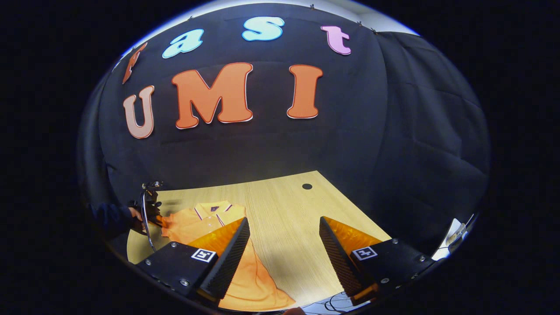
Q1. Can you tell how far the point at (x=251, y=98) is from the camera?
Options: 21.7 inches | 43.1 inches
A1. 21.7 inches

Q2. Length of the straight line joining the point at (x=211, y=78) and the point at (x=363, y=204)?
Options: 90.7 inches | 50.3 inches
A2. 50.3 inches

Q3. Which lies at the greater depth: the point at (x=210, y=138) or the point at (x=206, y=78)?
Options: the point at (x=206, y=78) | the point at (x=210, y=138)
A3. the point at (x=210, y=138)

